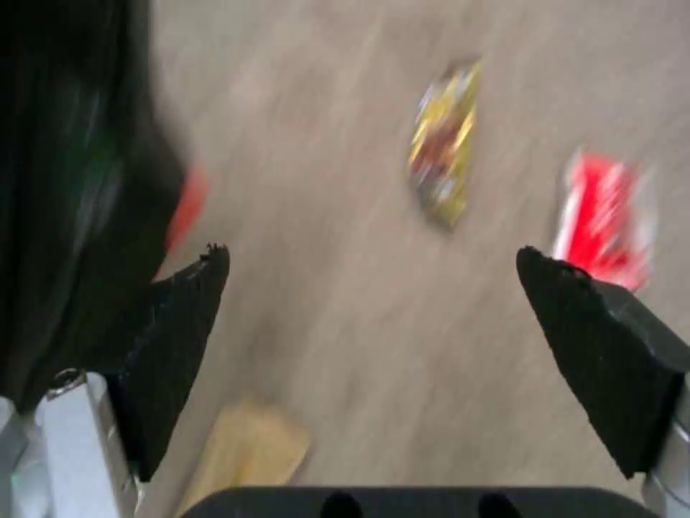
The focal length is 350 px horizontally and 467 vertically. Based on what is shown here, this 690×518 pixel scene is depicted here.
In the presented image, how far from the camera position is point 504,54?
55.6cm

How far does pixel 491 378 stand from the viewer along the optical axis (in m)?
0.36

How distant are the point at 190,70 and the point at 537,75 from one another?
538 millimetres

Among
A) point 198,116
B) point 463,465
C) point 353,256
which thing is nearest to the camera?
point 463,465

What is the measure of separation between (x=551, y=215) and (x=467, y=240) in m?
0.11

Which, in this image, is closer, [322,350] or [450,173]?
[322,350]

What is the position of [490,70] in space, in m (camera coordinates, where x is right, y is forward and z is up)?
(0.225, 0.539, 0.220)

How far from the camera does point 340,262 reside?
1.341 feet

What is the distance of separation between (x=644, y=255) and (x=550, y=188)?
117mm

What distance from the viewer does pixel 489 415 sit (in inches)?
13.51

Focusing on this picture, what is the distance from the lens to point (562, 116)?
19.71 inches

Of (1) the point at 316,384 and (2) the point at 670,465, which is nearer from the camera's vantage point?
(2) the point at 670,465

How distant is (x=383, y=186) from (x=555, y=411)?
0.27m

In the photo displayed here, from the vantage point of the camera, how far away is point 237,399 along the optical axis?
0.35 m

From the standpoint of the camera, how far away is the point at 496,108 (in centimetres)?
50.7

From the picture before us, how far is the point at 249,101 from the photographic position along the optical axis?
512 millimetres

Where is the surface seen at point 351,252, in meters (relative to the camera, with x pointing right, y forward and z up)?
(0.006, 0.414, 0.006)

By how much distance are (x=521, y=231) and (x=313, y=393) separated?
0.943ft

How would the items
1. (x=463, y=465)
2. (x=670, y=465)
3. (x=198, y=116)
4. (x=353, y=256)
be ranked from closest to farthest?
1. (x=670, y=465)
2. (x=463, y=465)
3. (x=353, y=256)
4. (x=198, y=116)

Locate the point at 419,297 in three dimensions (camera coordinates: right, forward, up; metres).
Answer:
(0.083, 0.392, -0.031)

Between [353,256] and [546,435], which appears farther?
[353,256]

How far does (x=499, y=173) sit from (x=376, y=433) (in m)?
0.30

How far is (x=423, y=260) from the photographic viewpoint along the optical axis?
410mm
